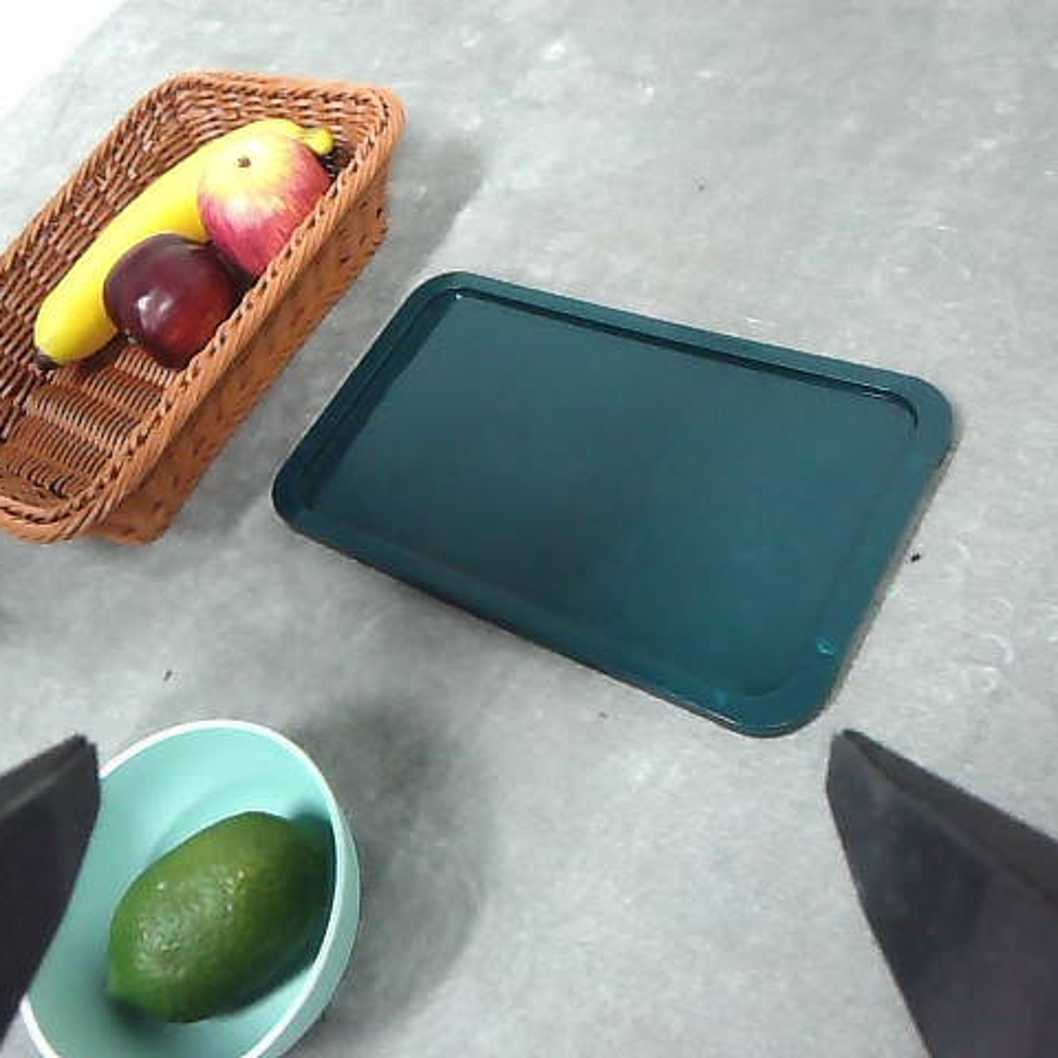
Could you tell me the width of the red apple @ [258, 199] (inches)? around 2.7 in
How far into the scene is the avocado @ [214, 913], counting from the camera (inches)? around 13.0 in
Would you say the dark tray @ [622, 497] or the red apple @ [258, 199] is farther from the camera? the red apple
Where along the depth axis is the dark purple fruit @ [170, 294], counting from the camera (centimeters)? around 48.7 cm
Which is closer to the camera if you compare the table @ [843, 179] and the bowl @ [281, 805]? the bowl
